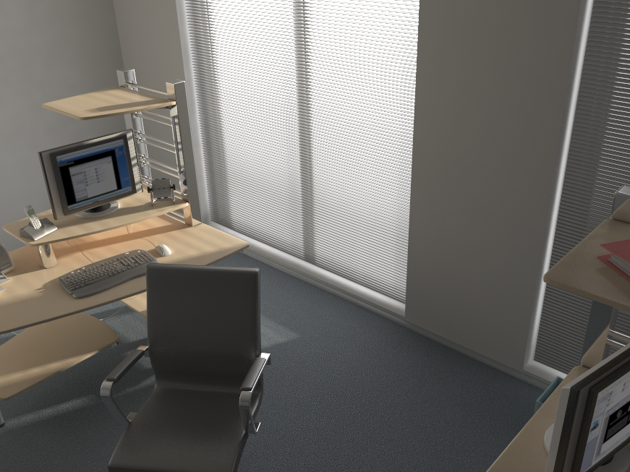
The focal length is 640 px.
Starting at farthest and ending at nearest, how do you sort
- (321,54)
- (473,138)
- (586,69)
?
(321,54), (473,138), (586,69)

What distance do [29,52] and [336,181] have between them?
7.98ft

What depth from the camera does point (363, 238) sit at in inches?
163

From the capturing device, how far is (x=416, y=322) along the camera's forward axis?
399 centimetres

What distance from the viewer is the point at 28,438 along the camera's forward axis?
327 centimetres

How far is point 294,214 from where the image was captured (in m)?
4.52

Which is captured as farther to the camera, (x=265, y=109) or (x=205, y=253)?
(x=265, y=109)

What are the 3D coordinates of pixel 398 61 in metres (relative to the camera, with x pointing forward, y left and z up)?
(3.49, -0.45, 0.95)

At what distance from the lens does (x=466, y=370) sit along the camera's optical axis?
12.0 ft

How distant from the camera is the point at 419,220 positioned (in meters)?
3.68

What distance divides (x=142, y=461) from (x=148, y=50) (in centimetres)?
340

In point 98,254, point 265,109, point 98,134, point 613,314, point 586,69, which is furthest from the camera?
point 98,134

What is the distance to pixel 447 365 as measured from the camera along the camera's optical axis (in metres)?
3.69

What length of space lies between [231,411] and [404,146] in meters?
1.80

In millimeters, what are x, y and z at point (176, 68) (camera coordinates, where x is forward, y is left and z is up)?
(4727, 1013, 1230)

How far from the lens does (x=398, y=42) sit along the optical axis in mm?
3443

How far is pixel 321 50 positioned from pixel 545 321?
78.6 inches

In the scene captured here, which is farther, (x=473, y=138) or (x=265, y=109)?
(x=265, y=109)

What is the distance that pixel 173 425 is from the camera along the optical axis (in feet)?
8.44

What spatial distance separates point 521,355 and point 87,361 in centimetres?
252

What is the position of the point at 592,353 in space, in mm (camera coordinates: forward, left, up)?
(2252, -977, -416)

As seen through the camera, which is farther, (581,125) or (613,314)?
(581,125)

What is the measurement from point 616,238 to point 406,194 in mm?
1915
